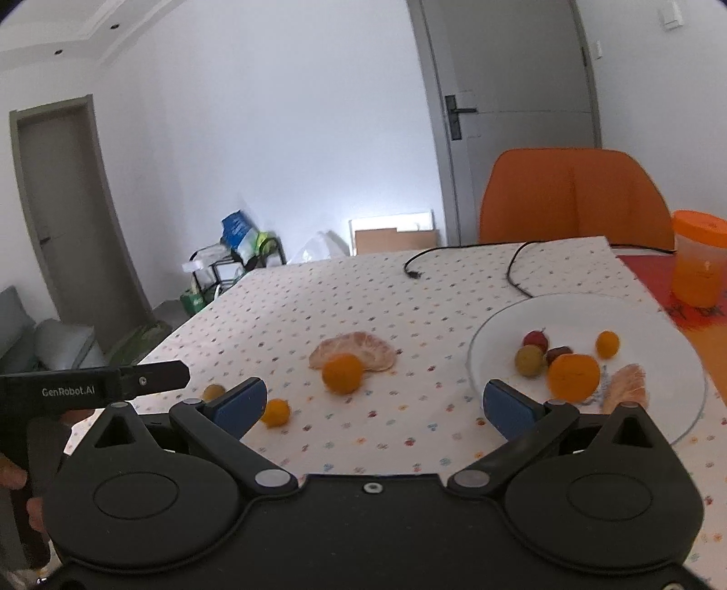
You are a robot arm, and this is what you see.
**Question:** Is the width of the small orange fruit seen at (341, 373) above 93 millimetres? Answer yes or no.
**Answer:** no

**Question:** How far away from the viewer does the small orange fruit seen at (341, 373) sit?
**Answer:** approximately 29.0 centimetres

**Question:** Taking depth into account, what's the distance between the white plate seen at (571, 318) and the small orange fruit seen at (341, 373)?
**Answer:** approximately 22.6 centimetres

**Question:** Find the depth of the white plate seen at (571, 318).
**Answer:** approximately 29.1 centimetres

